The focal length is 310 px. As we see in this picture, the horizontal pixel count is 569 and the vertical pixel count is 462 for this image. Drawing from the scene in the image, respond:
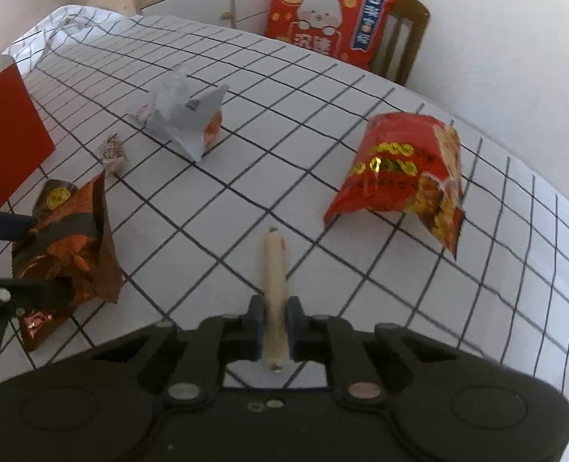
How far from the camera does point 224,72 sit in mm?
303

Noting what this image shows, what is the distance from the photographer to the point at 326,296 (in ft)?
0.568

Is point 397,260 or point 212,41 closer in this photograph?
point 397,260

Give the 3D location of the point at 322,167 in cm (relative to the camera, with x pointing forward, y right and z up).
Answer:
(22.8, 2.9, 4.8)

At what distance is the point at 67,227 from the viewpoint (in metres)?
0.135

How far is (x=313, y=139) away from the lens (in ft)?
0.805

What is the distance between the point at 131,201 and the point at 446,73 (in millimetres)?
919

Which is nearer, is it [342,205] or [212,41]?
[342,205]

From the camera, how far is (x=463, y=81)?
2.358 feet

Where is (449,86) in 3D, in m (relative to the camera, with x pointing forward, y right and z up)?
(0.758, 0.507, 0.439)

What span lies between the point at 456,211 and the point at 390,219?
5.4 centimetres

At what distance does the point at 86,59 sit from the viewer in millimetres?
347

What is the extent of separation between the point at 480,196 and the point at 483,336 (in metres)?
0.125

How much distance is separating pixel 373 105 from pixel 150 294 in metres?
0.262

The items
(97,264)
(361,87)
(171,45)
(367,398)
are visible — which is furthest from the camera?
(171,45)

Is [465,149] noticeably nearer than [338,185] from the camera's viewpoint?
No

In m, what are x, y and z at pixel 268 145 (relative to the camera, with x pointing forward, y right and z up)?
(0.238, -0.012, 0.069)

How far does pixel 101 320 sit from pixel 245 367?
0.300 ft

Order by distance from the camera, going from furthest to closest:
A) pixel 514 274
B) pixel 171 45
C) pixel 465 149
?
pixel 171 45 > pixel 465 149 > pixel 514 274

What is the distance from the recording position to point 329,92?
0.944 feet

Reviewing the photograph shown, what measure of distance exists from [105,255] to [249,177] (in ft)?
0.378

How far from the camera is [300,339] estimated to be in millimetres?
90

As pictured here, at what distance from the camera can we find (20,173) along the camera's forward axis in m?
0.204
